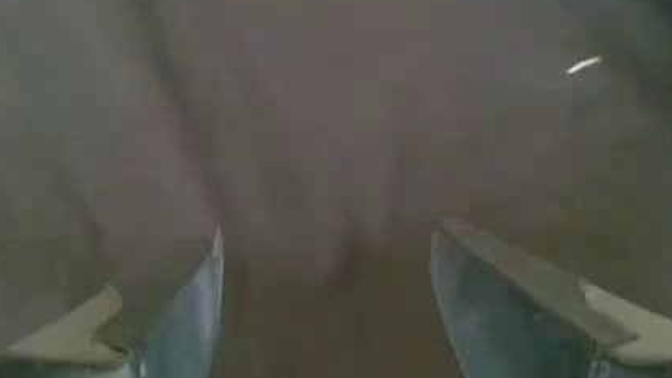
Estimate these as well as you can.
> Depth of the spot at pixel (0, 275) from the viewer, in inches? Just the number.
7.4
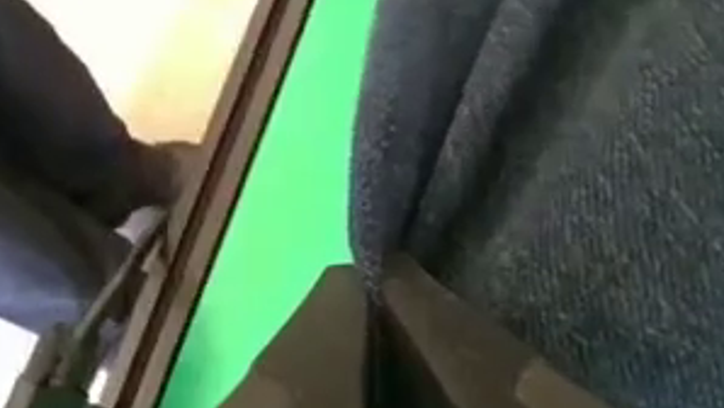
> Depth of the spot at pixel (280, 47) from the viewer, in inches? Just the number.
10.6
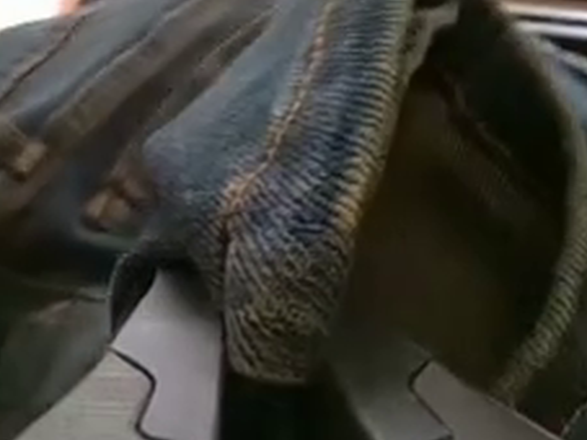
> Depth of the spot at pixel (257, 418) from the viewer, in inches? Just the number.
3.3
